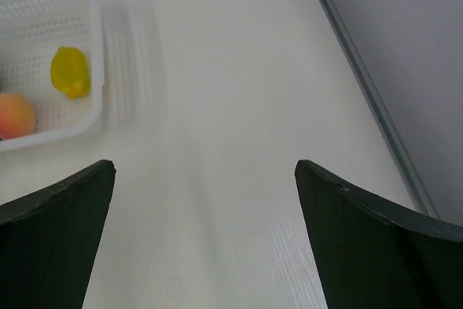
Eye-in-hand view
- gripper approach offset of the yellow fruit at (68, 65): 29 cm
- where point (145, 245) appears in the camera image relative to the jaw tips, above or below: Below
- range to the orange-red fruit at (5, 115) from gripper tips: 40 cm
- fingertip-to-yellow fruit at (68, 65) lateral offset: Left 22 cm
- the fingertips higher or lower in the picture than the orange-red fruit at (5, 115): Lower
